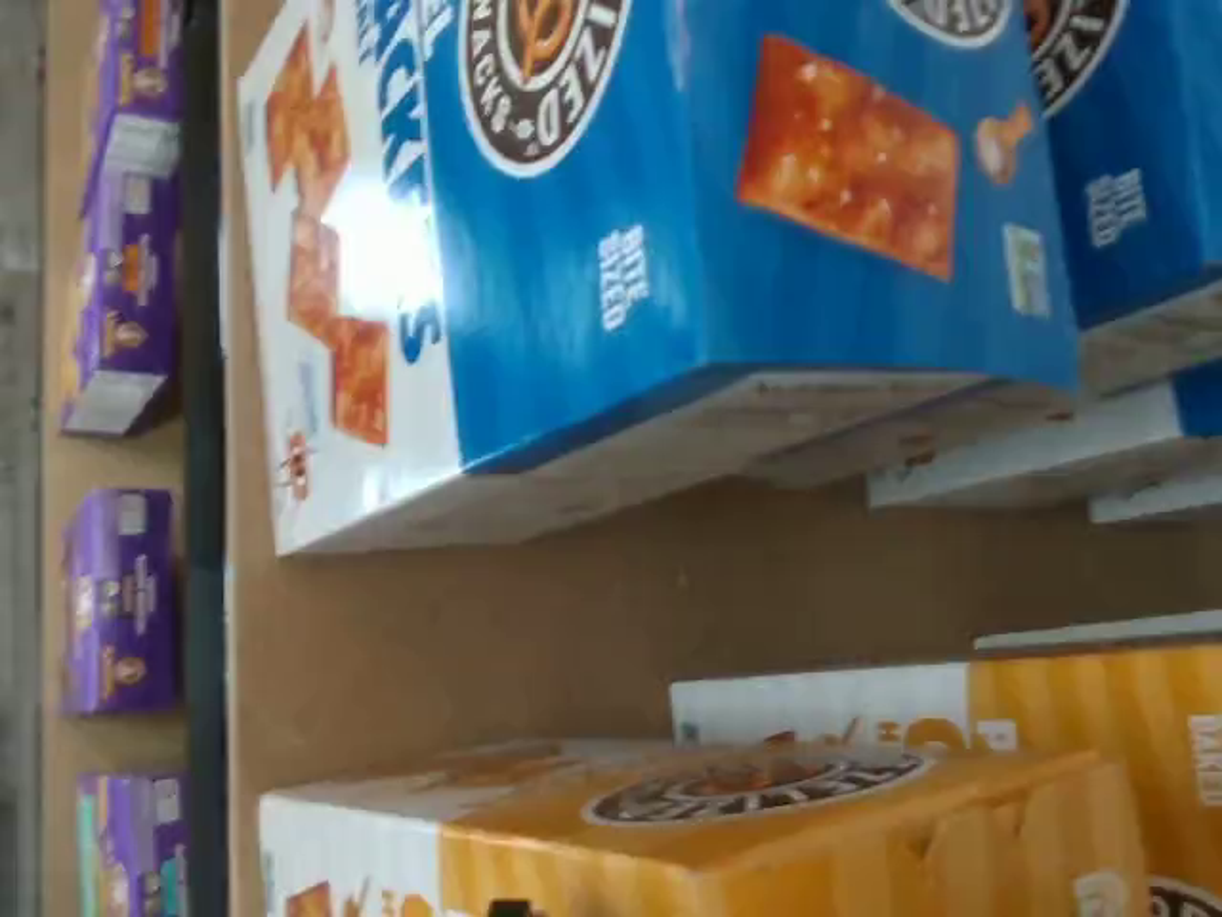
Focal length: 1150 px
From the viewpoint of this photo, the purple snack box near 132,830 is 70.2 cm away.
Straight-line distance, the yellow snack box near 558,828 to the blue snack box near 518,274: 8.7 cm.
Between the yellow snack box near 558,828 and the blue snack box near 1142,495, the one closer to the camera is the yellow snack box.
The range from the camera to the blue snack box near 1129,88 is 22.5 cm.
